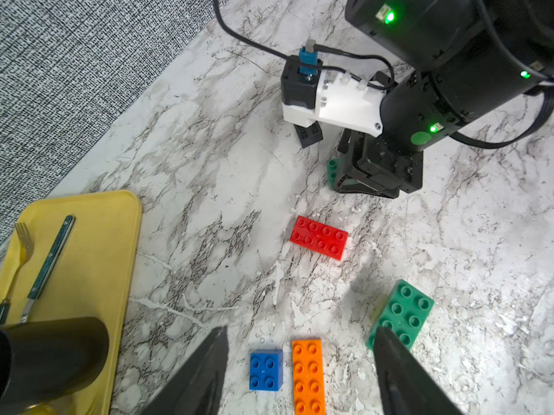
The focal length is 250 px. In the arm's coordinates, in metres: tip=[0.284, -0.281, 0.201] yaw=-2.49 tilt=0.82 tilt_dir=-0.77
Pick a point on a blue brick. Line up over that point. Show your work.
Blue brick: at (266, 369)
Spot straight below the gripper: (324, 309)
Offset right in the picture ≈ -0.060 m
Offset up in the picture ≈ -0.052 m
Picture right, in the arm's axes = (cos(yaw), sin(yaw)) = (cos(-2.49), sin(-2.49)) = (-0.795, -0.606)
Picture up, in the arm's axes = (-sin(yaw), cos(yaw)) = (0.606, -0.795)
Move = offset right × picture right + offset up × picture up = -0.060 × (-0.795, -0.606) + (-0.052) × (0.606, -0.795) = (0.016, 0.078) m
New position = tip + move = (0.284, -0.281) + (0.016, 0.078) = (0.300, -0.203) m
Length of the move = √(0.016² + 0.078²) = 0.080 m
Lined up before the move (within 0.02 m)? 0.080 ≥ 0.02, so no
